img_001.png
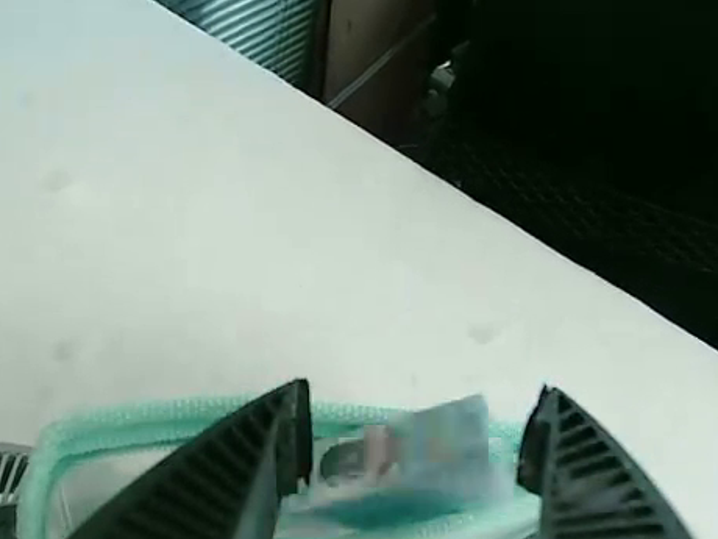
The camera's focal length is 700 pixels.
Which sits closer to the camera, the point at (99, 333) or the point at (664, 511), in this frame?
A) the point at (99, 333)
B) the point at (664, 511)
B
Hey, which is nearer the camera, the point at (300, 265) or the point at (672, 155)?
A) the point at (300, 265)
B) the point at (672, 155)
A
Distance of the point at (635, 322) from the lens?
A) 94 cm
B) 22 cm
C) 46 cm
C
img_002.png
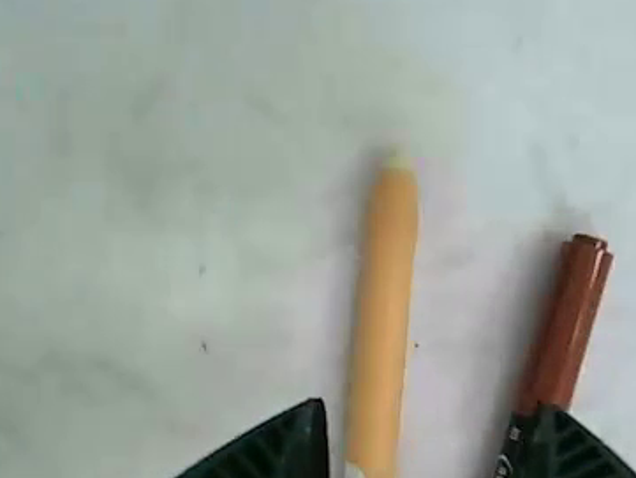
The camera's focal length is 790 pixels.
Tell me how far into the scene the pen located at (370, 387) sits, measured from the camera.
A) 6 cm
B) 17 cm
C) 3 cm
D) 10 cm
B
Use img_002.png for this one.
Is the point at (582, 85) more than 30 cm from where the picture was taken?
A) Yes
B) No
B
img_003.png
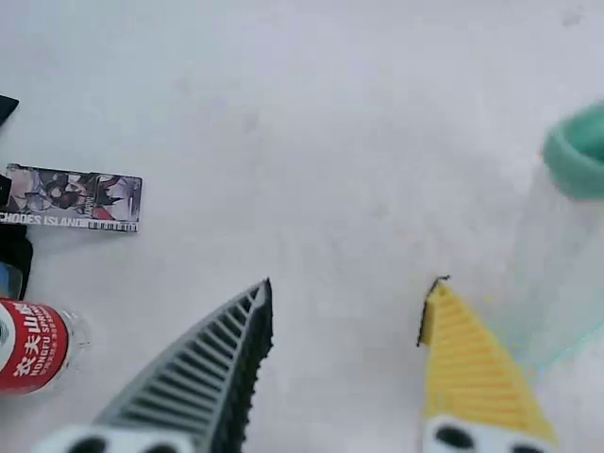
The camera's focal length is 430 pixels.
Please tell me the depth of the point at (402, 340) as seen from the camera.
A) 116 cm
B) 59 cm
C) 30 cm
C
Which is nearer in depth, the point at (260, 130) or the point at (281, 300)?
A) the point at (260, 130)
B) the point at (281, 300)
B
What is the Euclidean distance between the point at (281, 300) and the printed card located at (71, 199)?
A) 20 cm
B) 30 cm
A
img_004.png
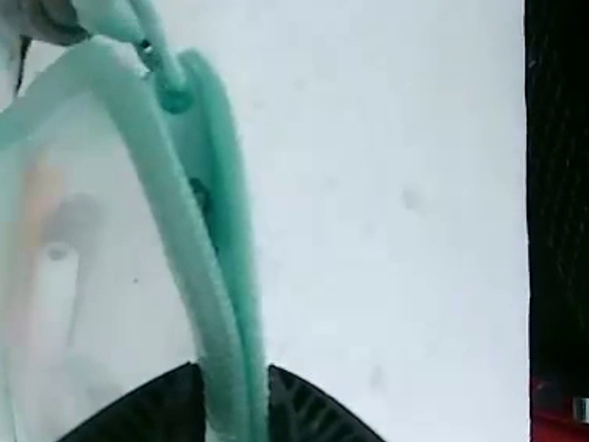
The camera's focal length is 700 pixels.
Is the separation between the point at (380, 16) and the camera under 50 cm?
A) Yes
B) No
A
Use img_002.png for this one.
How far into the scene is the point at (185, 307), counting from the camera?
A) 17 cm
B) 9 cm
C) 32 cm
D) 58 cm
A
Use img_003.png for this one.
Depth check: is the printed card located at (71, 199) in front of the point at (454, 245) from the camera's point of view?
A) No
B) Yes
A
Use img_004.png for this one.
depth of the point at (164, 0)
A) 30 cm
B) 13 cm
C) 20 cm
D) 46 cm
A
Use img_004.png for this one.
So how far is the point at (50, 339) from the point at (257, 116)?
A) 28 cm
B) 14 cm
B
